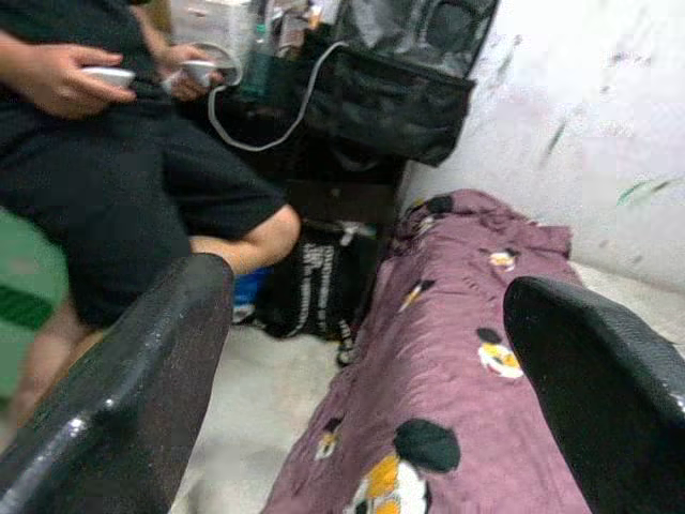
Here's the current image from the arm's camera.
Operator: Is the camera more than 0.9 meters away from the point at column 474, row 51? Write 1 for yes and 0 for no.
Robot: 1
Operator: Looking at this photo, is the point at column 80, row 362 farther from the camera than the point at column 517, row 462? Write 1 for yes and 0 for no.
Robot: 0
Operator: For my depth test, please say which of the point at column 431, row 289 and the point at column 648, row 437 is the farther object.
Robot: I'd go with the point at column 431, row 289.
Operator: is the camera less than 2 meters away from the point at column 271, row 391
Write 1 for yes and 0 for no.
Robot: 1
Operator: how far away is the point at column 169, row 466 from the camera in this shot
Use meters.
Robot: I'd say 0.070 meters.
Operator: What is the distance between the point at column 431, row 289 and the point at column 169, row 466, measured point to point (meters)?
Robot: They're about 0.907 meters apart.
